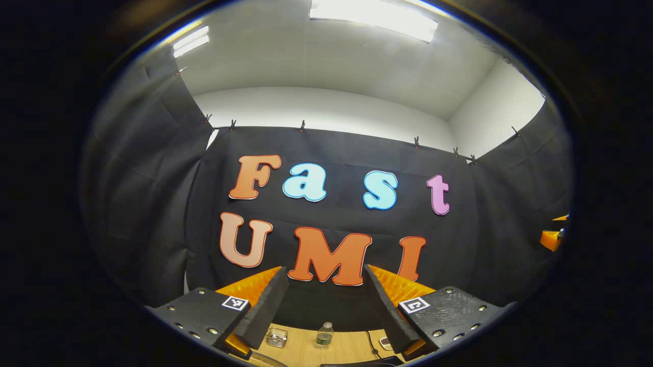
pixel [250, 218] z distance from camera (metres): 0.694
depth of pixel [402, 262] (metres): 0.607
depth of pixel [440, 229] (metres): 0.647
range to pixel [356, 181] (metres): 0.745
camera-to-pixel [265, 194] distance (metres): 0.744
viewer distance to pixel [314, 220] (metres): 0.675
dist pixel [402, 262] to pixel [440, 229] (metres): 0.273
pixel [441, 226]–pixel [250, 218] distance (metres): 0.940
